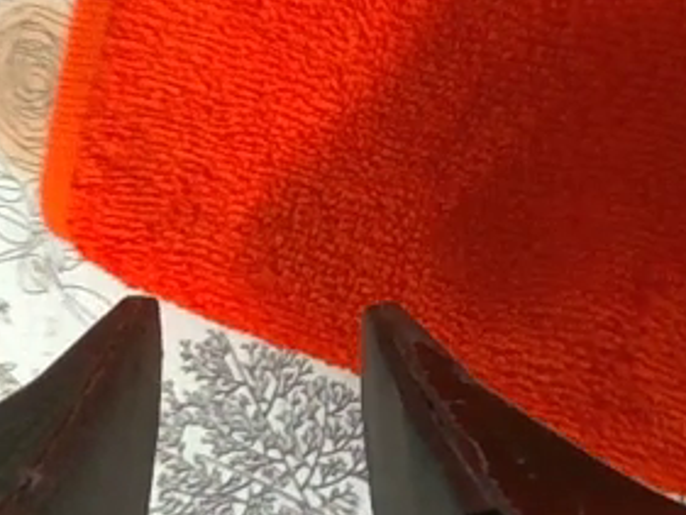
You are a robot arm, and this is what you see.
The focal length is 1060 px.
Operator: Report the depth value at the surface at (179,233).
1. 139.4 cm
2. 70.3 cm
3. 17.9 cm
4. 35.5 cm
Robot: 3. 17.9 cm
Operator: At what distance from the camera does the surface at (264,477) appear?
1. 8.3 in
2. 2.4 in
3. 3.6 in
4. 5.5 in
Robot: 1. 8.3 in
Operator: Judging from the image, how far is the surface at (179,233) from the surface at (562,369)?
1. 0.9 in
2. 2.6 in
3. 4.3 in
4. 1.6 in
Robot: 2. 2.6 in
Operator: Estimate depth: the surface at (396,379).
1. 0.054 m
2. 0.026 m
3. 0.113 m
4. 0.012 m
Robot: 3. 0.113 m
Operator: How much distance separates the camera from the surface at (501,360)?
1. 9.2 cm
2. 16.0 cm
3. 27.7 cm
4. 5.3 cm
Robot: 2. 16.0 cm
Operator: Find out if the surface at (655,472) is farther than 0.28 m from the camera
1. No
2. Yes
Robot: 1. No
